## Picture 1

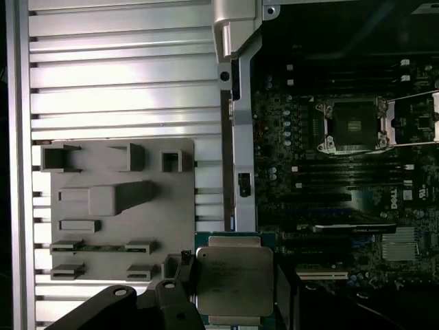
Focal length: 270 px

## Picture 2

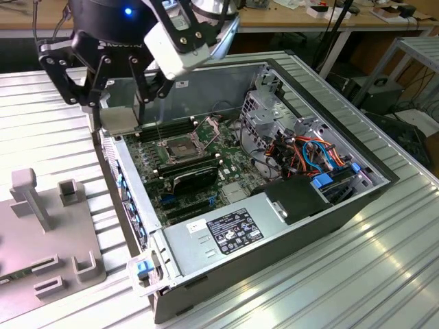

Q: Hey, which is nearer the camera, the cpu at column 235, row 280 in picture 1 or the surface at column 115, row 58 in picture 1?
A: The cpu at column 235, row 280 in picture 1.
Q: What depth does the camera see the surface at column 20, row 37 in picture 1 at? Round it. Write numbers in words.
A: Forty-two centimetres.
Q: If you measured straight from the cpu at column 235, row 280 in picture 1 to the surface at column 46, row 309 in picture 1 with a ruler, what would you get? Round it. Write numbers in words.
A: Forty-one centimetres.
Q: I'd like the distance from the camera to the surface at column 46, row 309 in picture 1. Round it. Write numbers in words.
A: Forty-one centimetres.
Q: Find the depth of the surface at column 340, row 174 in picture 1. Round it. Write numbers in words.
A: Thirty-seven centimetres.
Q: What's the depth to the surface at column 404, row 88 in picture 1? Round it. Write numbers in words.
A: Thirty-six centimetres.
